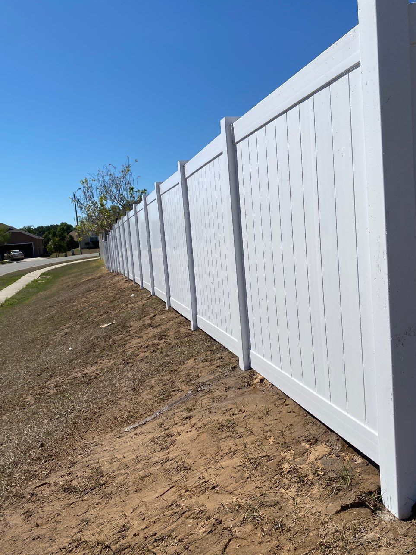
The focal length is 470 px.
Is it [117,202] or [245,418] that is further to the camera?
[117,202]

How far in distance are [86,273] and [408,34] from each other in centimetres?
2407

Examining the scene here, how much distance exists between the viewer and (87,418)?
4895mm

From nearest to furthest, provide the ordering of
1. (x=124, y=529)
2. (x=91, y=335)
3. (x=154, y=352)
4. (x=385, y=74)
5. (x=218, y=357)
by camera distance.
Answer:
(x=385, y=74)
(x=124, y=529)
(x=218, y=357)
(x=154, y=352)
(x=91, y=335)

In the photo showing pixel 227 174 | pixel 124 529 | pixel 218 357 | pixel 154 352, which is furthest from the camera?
pixel 154 352

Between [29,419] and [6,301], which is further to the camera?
[6,301]

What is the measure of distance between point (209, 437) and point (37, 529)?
4.22 feet

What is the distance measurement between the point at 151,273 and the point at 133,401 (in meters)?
5.40

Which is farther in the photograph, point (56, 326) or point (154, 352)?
point (56, 326)

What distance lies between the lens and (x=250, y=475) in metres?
2.85

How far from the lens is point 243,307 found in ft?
14.4

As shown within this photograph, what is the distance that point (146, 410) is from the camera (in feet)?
15.0

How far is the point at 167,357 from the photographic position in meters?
5.84

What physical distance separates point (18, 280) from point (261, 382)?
28.0 m

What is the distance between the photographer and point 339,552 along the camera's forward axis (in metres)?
2.04

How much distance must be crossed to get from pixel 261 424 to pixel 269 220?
1.51 metres

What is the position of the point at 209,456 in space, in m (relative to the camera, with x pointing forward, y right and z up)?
(3.24, 0.01, -1.23)

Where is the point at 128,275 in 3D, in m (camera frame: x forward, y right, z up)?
(15.97, -2.69, 0.07)

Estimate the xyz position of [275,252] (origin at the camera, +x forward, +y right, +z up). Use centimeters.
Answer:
(349, 50, 18)

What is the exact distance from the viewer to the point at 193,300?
658 cm

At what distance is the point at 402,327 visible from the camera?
7.03 ft

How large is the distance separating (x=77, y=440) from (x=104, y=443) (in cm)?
43

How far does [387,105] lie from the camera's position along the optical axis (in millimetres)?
2047
